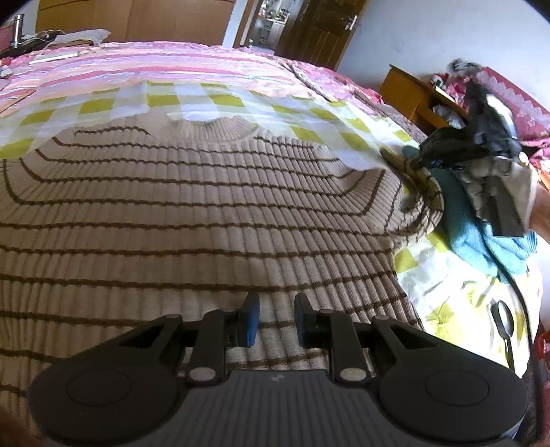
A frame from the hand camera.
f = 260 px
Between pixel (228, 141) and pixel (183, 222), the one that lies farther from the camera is pixel (228, 141).
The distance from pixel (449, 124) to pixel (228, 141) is 1351 millimetres.
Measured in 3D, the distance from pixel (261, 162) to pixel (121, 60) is 640 millimetres.
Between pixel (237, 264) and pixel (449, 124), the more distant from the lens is pixel (449, 124).
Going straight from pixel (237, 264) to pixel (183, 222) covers 56 millimetres.
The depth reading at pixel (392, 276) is 221 millimetres.
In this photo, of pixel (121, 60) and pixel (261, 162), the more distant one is pixel (121, 60).
